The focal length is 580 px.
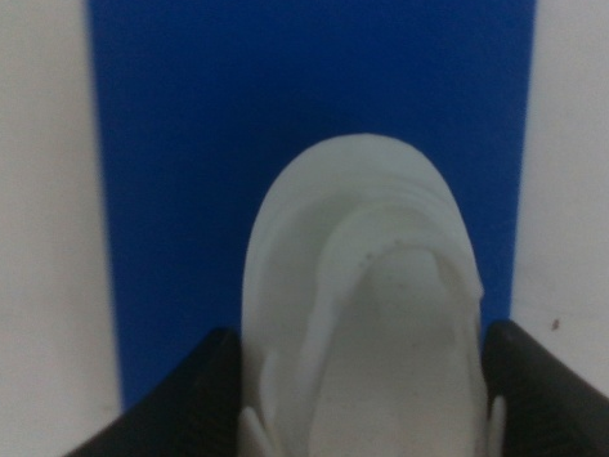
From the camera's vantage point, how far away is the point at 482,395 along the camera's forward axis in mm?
117

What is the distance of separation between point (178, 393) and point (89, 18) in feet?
0.274

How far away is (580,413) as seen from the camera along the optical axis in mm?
80

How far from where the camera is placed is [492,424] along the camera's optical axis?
4.42 inches

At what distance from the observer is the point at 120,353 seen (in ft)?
0.491

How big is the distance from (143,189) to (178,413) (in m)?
0.065

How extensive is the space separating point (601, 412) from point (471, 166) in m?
0.064

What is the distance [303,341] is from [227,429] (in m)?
0.021

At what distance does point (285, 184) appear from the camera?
5.25 inches

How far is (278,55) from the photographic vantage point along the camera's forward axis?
127 mm

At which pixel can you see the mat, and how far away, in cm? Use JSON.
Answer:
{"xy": [187, 149], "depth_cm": 13.4}

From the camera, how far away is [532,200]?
0.133 m

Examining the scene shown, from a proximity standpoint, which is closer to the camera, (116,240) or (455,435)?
(455,435)

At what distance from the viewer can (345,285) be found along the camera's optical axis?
0.374ft

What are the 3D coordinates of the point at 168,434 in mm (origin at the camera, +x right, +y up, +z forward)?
(-19, -28, 82)

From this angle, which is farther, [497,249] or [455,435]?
[497,249]

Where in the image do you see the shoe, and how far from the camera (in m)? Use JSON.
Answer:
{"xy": [367, 279], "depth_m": 0.115}

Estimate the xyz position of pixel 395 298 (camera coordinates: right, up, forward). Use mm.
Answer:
(18, -14, 114)
